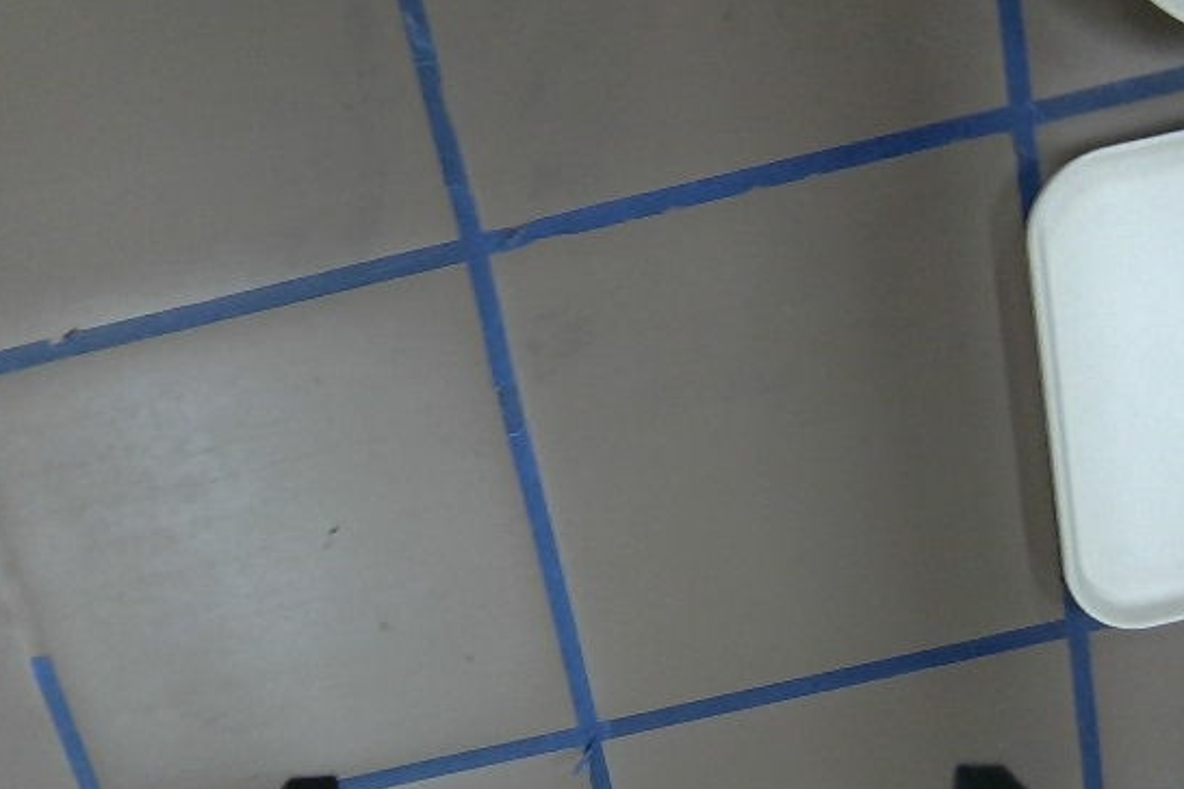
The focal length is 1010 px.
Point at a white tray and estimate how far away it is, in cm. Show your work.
Location: (1141, 230)
Edge pixels: (1141, 141), (1141, 625)
Size in pixels = 625 - 141 = 484 px
Physical size: about 22.1 cm
Distance = focal length * physical size / size in pixels = 1010 * 22.1 / 484 = 46.1 cm
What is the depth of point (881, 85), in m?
0.421
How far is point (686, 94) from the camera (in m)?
0.421
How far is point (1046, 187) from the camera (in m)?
0.426
